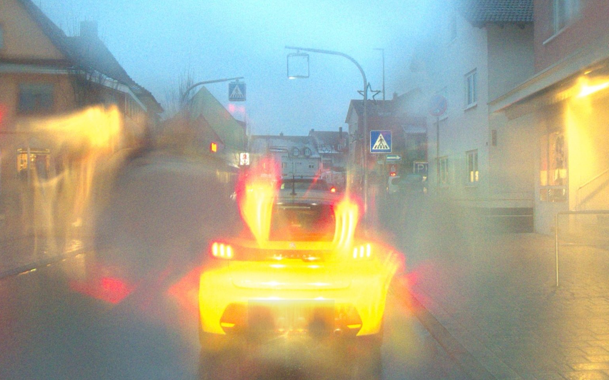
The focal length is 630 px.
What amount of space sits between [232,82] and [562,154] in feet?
54.5

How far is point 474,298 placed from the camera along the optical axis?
26.6 feet

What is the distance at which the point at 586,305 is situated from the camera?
7.38 m

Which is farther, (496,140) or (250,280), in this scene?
(496,140)

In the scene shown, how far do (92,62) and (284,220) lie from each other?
1554 cm

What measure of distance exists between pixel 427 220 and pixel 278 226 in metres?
17.3

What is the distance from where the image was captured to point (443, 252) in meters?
13.2

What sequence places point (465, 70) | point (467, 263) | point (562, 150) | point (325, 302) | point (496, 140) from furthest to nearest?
point (465, 70) > point (496, 140) > point (562, 150) > point (467, 263) > point (325, 302)

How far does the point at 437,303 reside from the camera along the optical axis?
7.89 m

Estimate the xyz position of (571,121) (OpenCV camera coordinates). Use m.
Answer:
(5.86, -1.44, 13.88)

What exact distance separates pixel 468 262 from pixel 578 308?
4220 millimetres

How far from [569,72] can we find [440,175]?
16632 millimetres

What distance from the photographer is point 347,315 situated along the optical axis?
208 inches

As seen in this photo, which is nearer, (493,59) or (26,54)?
(493,59)

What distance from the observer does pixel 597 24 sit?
43.1 ft

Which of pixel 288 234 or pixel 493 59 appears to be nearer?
pixel 288 234

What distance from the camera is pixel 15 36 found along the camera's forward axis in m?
33.8

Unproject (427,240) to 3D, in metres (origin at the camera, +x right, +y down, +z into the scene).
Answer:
(3.00, 1.18, 15.48)

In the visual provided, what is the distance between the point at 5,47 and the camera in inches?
1329

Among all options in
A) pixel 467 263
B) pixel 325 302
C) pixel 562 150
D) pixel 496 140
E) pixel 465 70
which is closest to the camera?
pixel 325 302

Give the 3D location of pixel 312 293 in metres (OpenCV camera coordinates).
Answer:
(0.07, 0.83, 5.29)

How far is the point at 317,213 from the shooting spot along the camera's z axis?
221 inches

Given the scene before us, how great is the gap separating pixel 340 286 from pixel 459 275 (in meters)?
5.20
